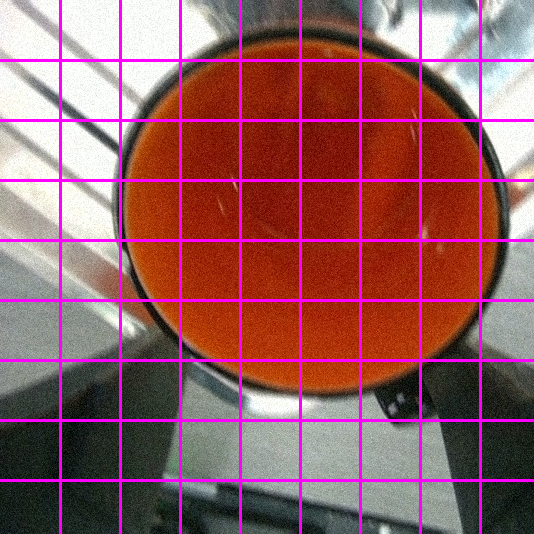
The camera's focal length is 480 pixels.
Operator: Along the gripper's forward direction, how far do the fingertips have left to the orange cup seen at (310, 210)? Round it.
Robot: 5 cm
